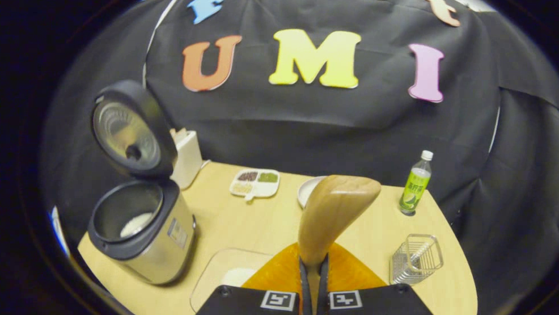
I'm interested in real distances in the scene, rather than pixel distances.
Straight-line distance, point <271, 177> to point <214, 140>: 38.6 centimetres.
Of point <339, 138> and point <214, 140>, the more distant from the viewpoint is point <214, 140>.
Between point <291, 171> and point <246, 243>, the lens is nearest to point <246, 243>.
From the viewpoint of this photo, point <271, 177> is 64.5 centimetres away.
